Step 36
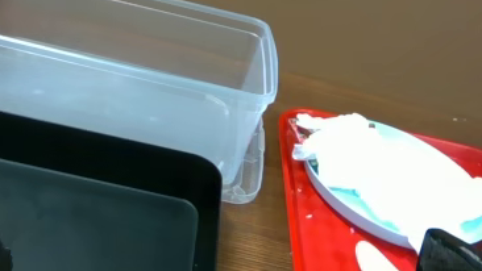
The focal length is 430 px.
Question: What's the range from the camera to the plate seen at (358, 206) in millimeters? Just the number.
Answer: 392

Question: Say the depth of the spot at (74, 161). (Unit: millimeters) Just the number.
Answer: 339

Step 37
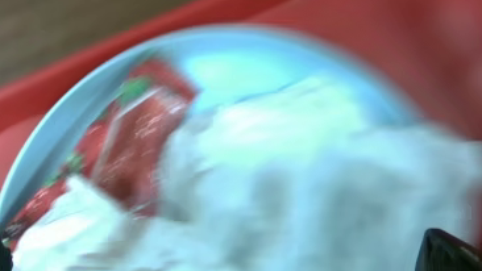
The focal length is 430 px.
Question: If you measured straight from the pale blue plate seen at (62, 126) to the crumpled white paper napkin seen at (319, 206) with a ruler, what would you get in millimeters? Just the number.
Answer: 106

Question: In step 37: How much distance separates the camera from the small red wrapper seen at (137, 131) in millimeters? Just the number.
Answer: 171

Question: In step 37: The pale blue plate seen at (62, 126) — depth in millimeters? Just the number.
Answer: 165

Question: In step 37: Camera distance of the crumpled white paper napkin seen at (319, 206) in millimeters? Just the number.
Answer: 175

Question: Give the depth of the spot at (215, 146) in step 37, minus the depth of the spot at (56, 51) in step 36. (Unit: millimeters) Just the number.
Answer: -123

